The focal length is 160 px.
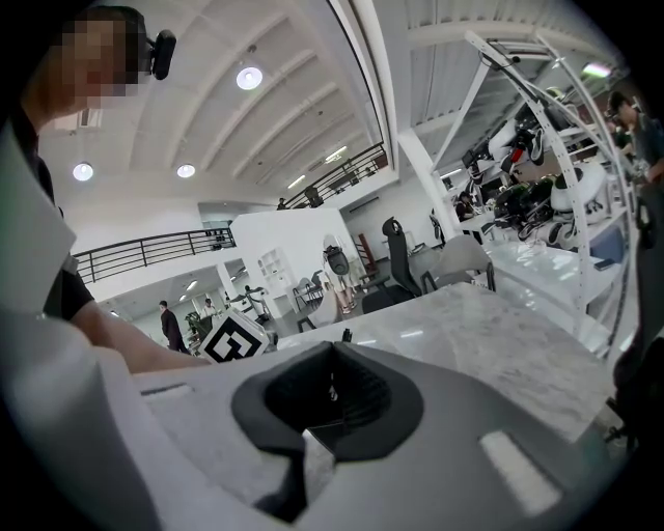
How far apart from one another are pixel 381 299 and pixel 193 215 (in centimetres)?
650.0

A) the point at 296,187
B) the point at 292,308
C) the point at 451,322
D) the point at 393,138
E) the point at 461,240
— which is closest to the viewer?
the point at 451,322

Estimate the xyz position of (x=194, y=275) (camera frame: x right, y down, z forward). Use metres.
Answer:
(-4.712, 0.376, 4.302)

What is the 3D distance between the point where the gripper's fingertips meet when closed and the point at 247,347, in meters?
0.11

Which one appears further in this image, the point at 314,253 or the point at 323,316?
the point at 314,253

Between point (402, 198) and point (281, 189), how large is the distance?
680.1cm

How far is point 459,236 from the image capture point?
1.02 metres

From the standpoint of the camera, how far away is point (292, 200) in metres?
5.91

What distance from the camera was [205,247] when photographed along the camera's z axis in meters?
4.58

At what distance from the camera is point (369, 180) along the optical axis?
14.655ft

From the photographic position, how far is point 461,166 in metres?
4.32

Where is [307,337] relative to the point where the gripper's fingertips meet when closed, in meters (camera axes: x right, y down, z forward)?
(-0.116, 0.304, 0.608)

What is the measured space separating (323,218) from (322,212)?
158 millimetres

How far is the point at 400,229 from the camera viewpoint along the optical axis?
1.32 m

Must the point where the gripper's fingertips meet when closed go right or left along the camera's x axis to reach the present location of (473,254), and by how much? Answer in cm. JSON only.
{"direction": "right", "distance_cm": 101.3}

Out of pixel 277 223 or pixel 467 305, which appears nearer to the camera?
pixel 467 305

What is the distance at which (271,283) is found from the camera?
4748 mm

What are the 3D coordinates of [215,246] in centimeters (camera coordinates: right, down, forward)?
(-437.9, -67.2, 501.0)

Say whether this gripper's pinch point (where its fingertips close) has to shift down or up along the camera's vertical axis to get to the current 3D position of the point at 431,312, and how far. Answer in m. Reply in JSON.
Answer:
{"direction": "down", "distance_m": 0.118}

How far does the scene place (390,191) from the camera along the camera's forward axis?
5060 millimetres

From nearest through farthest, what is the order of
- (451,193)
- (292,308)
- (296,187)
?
(451,193) < (292,308) < (296,187)

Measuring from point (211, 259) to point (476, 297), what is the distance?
595.2 cm

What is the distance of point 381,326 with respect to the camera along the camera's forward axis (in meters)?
0.56

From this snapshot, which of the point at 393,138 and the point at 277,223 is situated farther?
the point at 277,223

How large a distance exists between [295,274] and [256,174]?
5.63 meters

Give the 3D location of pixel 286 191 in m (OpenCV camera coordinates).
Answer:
(-2.727, -4.340, 8.591)

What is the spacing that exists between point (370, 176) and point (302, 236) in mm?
2840
